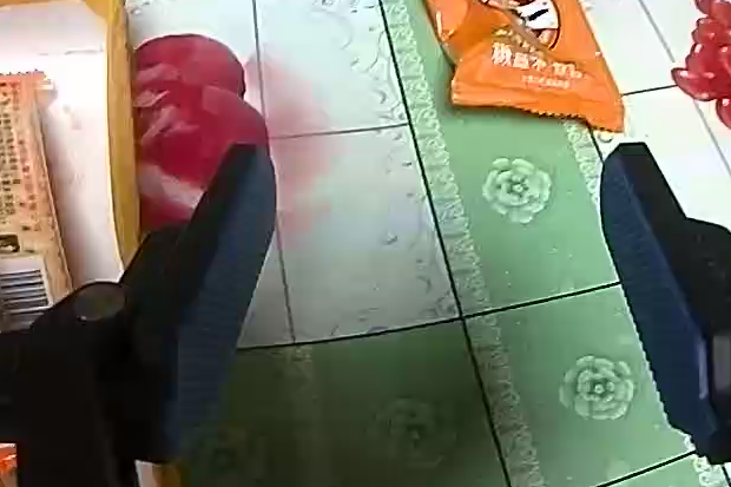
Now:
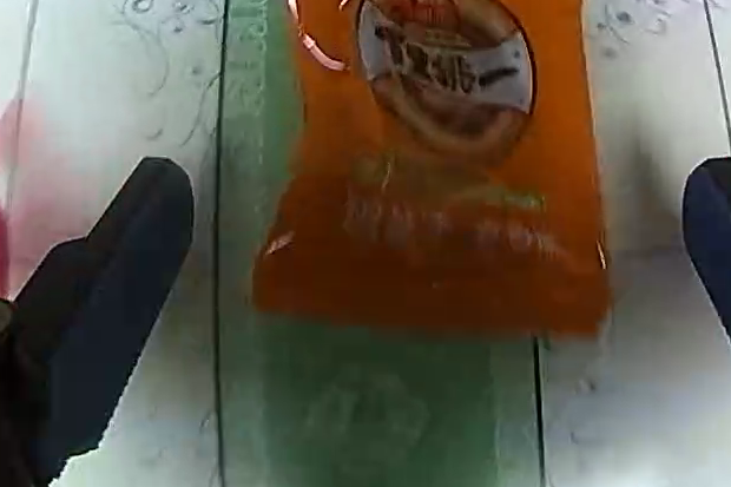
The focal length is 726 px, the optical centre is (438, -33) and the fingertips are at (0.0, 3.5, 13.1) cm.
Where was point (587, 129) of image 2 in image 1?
[591, 35]
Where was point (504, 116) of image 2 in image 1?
[545, 32]
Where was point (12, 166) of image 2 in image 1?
[260, 88]
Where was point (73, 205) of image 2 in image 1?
[311, 101]
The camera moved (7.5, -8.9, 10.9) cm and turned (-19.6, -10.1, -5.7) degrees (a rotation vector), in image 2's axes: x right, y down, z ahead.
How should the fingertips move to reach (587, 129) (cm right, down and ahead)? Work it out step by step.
Same point in image 1: (591, 35)
Lens distortion: small
Without the rotation = (591, 35) rotated by (19.6, 10.1, 5.7) degrees = (743, -198)
Parallax in y = -198 - 129 = -327 px
Pixels from centre = -198 - (-33) = -165 px
Depth = (focal length * move down - pixels from centre * move ahead) / parallax = (726 * (-8.9) - (-165) * 10.9) / (-327) = (-6461.4 - (-1798.5)) / (-327) = -4662.9 / (-327) = 14.3 cm
Right of the camera = (x - centre x) * depth / focal length = (587 - 438) * 14.3 / 726 = 2.9 cm
Down from the camera = (y - centre y) * depth / focal length = (129 - (-33)) * 14.3 / 726 = 3.2 cm
From the fingertips = (right, down, depth) - fingertips = (2.9, 3.2, 14.3) - (0.0, 3.5, 13.1) = (2.9, -0.3, 1.2) cm
Is that point where the fingertips would close? maybe
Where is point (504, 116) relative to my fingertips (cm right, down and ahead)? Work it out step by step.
Same point in image 1: (545, 32)
Lens distortion: small
Without the rotation = (545, 32) rotated by (19.6, 10.1, 5.7) degrees = (692, -205)
Parallax in y = -205 - 116 = -321 px
Pixels from centre = -205 - (-33) = -172 px
Depth = (focal length * move down - pixels from centre * move ahead) / parallax = (726 * (-8.9) - (-172) * 10.9) / (-321) = (-6461.4 - (-1874.8)) / (-321) = -4586.6 / (-321) = 14.3 cm
Right of the camera = (x - centre x) * depth / focal length = (504 - 438) * 14.3 / 726 = 1.3 cm
Down from the camera = (y - centre y) * depth / focal length = (116 - (-33)) * 14.3 / 726 = 2.9 cm
From the fingertips = (right, down, depth) - fingertips = (1.3, 2.9, 14.3) - (0.0, 3.5, 13.1) = (1.3, -0.6, 1.2) cm
Is that point where the fingertips would close? maybe
